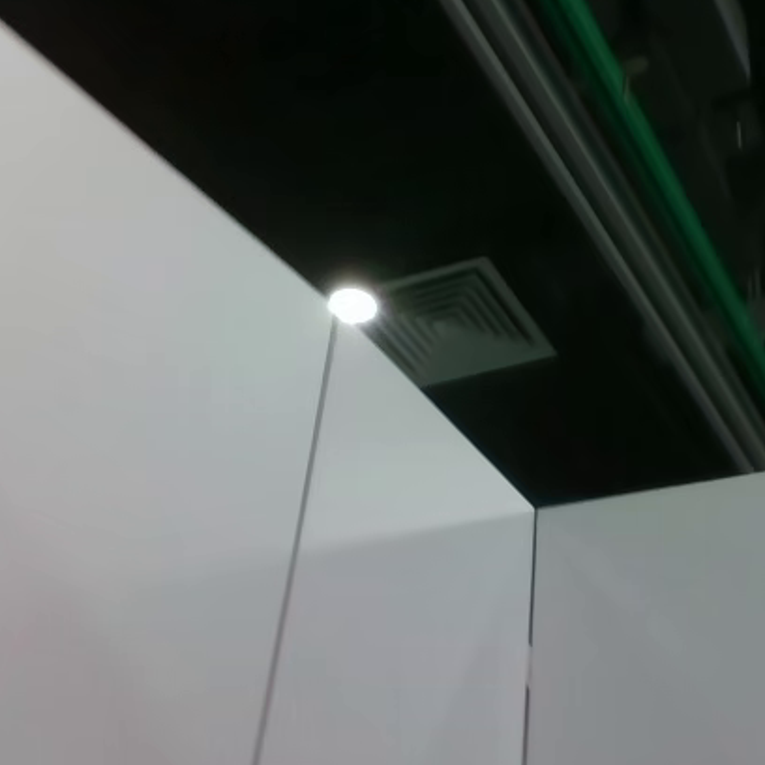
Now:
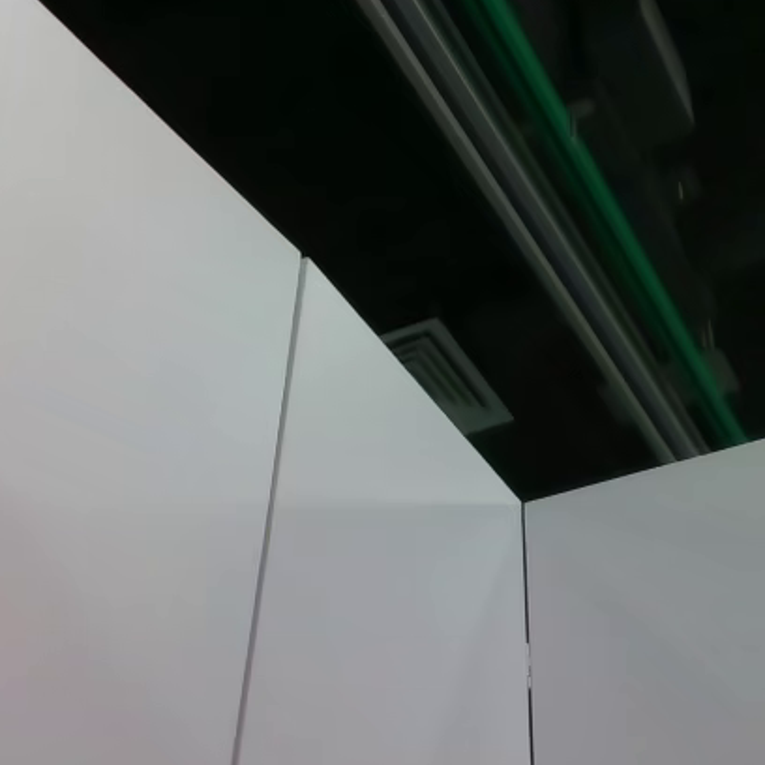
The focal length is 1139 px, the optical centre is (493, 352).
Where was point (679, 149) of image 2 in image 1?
[735, 100]
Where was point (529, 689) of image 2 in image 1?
[527, 688]
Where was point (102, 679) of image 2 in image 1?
[142, 744]
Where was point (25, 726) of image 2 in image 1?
out of view
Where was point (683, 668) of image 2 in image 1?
[669, 686]
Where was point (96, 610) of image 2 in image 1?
[138, 683]
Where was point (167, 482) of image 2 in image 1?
[203, 556]
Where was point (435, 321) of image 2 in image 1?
[484, 260]
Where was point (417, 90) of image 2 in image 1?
[471, 47]
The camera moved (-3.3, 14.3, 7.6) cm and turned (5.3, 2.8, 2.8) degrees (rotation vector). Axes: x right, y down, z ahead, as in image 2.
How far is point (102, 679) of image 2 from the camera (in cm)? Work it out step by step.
In image 1: (142, 744)
Lens distortion: small
Corrected for the turn = (142, 744) rotated by (-5.3, -2.8, -2.8) degrees = (89, 893)
Parallax in y = 893 - 679 = 214 px
Pixels from centre = 893 - 352 = 541 px
Depth = (focal length × move down - pixels from centre × move ahead) / parallax = (1139 × 14.3 - 541 × 7.6) / 214 = (16287.7 - 4111.6) / 214 = 12176.1 / 214 = 56.9 cm
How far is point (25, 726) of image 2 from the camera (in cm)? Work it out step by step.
In image 1: out of view, so can't triangulate
Depth by eye ≈ 52.5 cm
